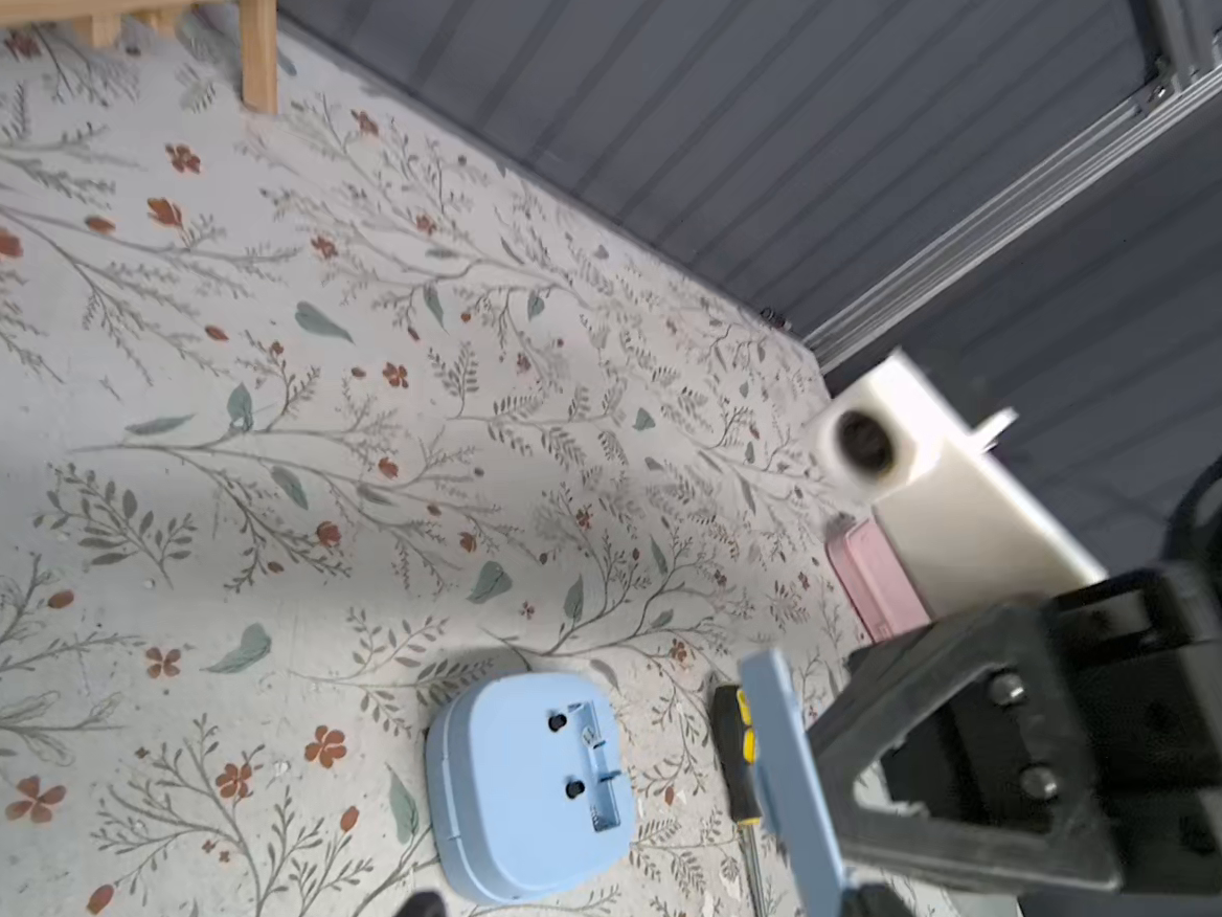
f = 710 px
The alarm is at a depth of 30 cm.
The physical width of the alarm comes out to 9 cm.
